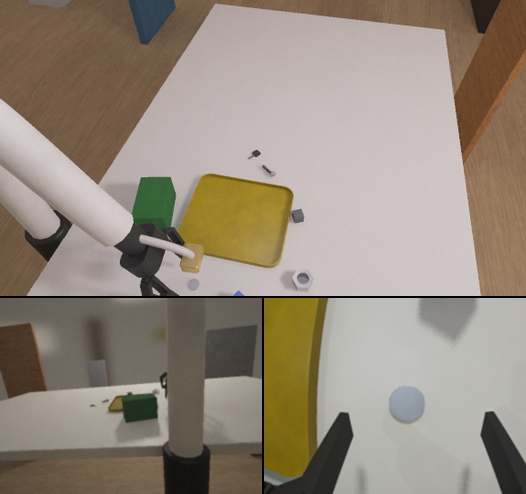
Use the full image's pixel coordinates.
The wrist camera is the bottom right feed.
Q: How far do the fingertips need to slide left or right to match up with the coin at <406, 403>?
A: 0.7 centimeters left
